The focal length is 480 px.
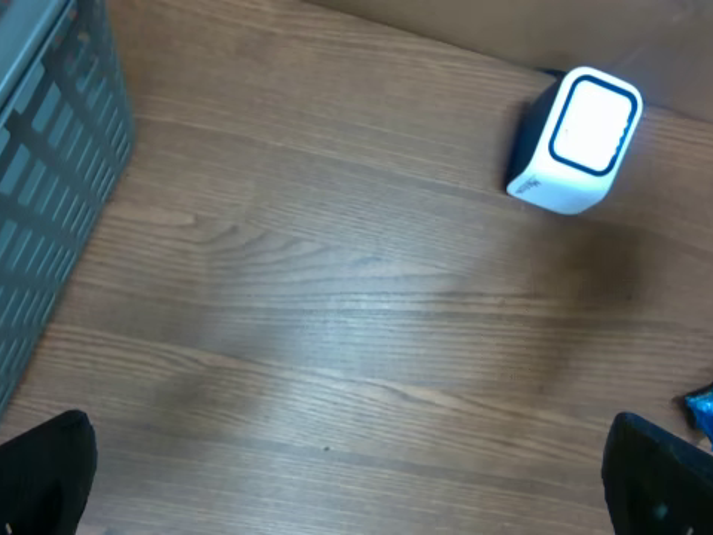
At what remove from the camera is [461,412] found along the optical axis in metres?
0.488

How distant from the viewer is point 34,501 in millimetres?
77

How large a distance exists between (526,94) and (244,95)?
1.040 ft

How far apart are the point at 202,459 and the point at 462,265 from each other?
31.7 centimetres

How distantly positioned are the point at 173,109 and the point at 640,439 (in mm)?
487

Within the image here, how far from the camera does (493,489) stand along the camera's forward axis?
485 mm

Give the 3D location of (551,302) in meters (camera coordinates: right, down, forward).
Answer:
(0.211, 0.038, 0.526)

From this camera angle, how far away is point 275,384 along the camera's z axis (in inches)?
17.87

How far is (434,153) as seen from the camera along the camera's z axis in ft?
1.712

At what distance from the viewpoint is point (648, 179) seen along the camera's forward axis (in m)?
0.574

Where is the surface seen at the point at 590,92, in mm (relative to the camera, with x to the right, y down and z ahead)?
(225, -168, 468)

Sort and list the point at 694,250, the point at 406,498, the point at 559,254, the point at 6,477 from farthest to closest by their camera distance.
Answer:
the point at 694,250
the point at 559,254
the point at 406,498
the point at 6,477

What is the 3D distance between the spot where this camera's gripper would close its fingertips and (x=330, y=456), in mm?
389

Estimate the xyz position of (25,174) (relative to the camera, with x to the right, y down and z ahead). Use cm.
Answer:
(-17.7, -5.0, 25.2)

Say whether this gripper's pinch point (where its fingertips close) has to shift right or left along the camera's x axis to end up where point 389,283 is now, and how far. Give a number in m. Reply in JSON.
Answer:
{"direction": "right", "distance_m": 0.037}

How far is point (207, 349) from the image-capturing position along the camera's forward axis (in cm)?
44.5

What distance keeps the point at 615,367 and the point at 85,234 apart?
54.4 cm

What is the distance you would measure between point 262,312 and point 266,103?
21.3cm

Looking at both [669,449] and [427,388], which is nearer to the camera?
[669,449]

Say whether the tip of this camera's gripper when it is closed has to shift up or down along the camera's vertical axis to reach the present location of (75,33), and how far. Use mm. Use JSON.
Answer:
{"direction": "up", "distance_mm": 157}

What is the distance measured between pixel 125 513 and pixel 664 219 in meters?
0.645

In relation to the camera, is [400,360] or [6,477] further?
[400,360]

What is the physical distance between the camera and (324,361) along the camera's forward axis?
1.531ft

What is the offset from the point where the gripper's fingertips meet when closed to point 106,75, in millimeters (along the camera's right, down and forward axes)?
(-159, -159, 212)

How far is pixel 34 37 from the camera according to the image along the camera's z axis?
190 millimetres

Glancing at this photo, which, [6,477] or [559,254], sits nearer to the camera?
[6,477]

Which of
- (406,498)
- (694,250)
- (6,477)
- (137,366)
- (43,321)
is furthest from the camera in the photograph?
(694,250)
